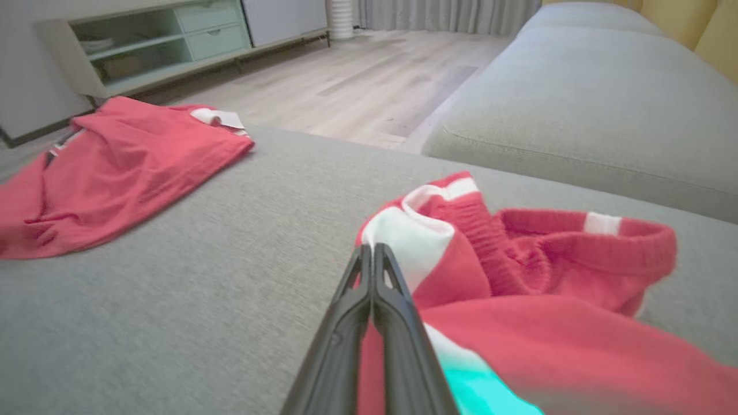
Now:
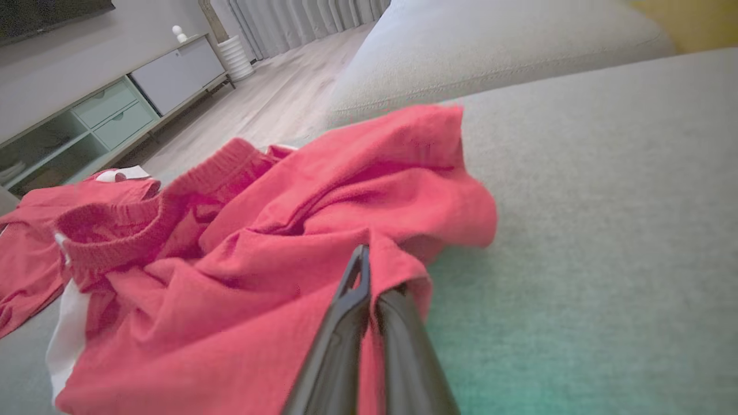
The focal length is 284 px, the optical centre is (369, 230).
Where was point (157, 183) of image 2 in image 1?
[252, 144]
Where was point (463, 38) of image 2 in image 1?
[625, 117]
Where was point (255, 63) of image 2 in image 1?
[357, 29]
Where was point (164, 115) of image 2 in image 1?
[255, 47]
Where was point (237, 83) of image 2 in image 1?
[333, 42]
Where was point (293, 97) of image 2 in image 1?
[383, 79]
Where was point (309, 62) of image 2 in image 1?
[410, 50]
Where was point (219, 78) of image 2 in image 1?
[319, 31]
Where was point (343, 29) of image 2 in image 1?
[455, 30]
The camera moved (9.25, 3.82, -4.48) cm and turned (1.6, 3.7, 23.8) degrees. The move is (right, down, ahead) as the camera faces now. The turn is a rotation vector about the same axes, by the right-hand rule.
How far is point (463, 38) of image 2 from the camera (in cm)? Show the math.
Match in image 1: (625, 117)
Lens distortion: too large to triangulate
Estimated depth ≈ 46.6 cm
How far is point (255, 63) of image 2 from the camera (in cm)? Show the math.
Match in image 1: (357, 29)
Lens distortion: small
Without the rotation = (357, 29) rotated by (-1.6, -3.7, -23.8) degrees = (261, 63)
Parallax in x = 261 - 255 = 6 px, too small to triangulate
Estimated depth ≈ 341.7 cm
